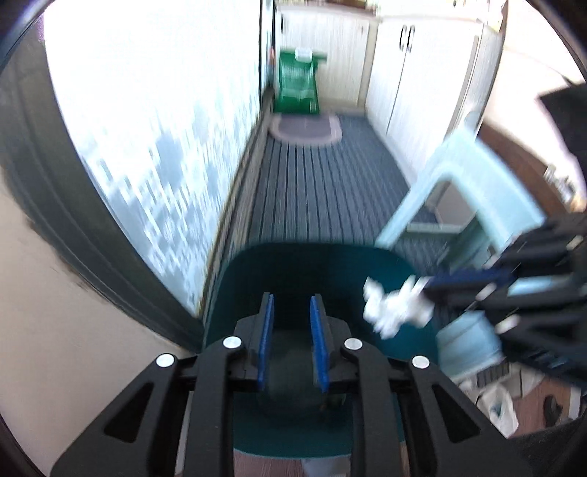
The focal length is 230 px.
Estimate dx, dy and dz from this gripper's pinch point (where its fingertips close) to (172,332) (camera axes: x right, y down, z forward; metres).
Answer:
(-0.126, 0.060, 0.071)

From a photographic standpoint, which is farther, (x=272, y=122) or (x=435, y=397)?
(x=272, y=122)

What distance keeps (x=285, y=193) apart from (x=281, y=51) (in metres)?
0.953

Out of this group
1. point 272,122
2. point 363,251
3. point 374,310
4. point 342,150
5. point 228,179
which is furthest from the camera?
point 272,122

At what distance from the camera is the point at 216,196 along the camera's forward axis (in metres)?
0.415

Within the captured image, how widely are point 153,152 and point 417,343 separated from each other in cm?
35.0

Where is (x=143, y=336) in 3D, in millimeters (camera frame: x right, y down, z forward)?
(-102, 65, 122)

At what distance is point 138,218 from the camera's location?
0.174 m

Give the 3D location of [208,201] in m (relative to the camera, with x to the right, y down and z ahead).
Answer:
(-0.145, -0.073, 0.373)

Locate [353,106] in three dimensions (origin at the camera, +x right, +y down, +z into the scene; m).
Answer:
(0.406, -0.888, 1.235)

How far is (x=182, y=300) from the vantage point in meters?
0.275

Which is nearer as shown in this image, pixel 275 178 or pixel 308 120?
pixel 275 178

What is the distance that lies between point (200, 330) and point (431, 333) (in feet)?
1.002

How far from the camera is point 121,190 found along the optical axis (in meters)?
0.144

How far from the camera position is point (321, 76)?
42.42 inches

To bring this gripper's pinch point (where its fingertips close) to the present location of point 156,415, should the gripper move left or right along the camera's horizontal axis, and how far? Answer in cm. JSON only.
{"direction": "left", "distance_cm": 3.7}

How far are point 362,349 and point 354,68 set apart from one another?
1.477 meters

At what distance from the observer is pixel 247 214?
63.1cm

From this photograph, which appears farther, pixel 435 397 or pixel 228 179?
pixel 228 179

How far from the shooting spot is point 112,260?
0.406ft

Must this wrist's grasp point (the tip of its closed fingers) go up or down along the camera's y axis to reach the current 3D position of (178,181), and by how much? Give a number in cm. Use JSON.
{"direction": "up", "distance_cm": 11.3}

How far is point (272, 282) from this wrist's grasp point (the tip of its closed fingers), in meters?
0.180

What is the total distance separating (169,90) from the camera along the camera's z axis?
0.181 metres

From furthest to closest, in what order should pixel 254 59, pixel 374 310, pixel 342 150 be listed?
pixel 342 150 > pixel 254 59 > pixel 374 310

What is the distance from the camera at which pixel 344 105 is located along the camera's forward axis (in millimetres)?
1231

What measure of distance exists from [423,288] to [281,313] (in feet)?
1.007

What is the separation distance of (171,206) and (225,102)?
0.945 feet
